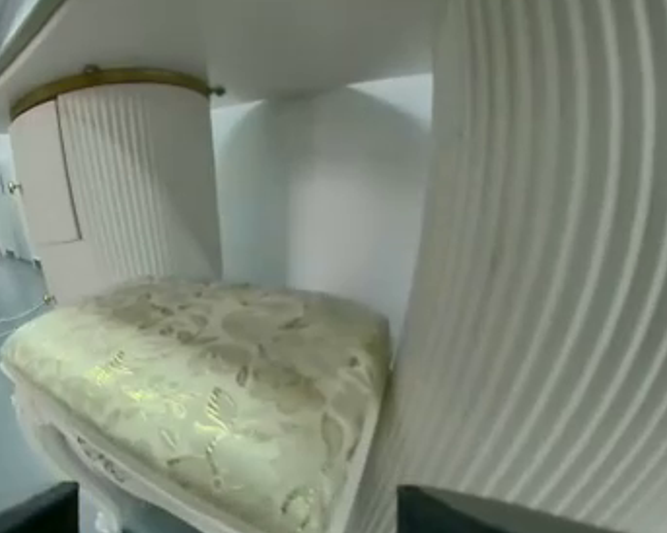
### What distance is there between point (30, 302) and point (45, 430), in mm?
~1780 mm

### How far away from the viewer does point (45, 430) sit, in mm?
Looks like 180 mm.

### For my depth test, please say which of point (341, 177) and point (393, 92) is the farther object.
I'd go with point (341, 177).

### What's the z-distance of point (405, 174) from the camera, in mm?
It's roughly 610 mm from the lens.

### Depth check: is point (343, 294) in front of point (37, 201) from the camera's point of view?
No.

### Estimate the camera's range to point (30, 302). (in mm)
The camera is 1154 mm from point (30, 302).

